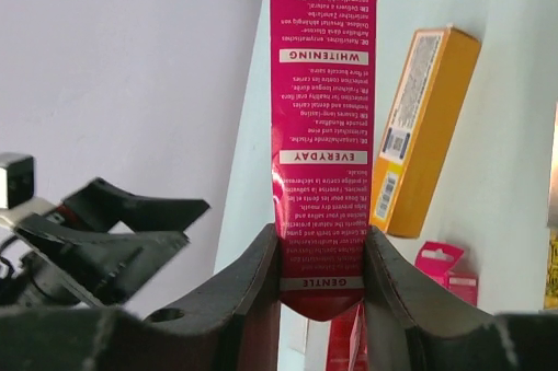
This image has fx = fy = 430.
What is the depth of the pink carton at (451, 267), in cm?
33.5
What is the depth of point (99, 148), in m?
0.803
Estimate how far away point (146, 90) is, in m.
0.841
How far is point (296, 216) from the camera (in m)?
0.129
